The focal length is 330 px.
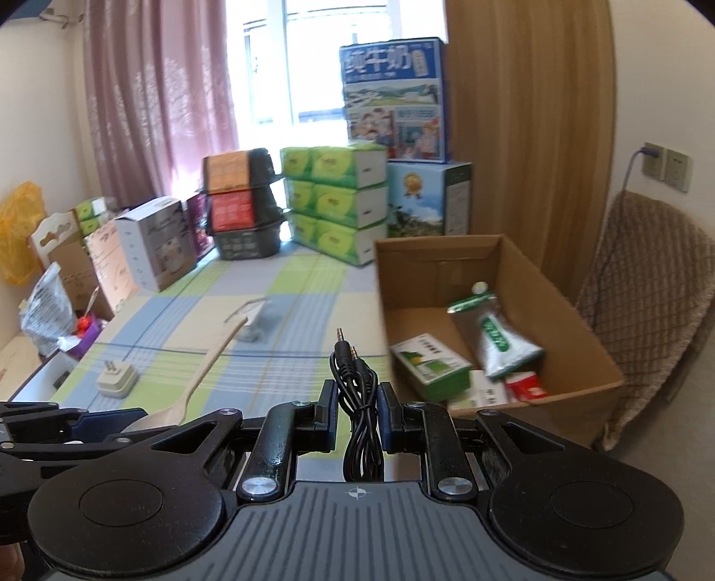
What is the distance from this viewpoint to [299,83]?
1.482 metres

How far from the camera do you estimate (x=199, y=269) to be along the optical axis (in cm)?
76.1

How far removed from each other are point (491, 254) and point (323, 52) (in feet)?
5.237

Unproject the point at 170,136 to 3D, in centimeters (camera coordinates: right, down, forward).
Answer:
(-95.7, -89.2, 137.4)

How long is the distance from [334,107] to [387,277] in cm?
147.7

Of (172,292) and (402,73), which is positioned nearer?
(402,73)

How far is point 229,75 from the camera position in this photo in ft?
4.013

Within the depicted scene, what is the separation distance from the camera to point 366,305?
0.584 metres

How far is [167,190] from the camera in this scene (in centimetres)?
150.8

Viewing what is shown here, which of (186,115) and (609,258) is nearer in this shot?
(609,258)

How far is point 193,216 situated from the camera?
731 millimetres

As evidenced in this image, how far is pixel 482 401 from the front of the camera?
35.4cm

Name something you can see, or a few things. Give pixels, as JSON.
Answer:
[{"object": "coiled black audio cable", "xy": [358, 402]}]

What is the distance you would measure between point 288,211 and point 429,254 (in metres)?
0.435

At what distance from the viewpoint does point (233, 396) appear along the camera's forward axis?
0.425m

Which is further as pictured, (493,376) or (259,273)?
(259,273)

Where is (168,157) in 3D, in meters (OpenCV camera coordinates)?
(-0.985, -0.799, 1.439)

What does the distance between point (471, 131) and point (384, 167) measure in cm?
26.0
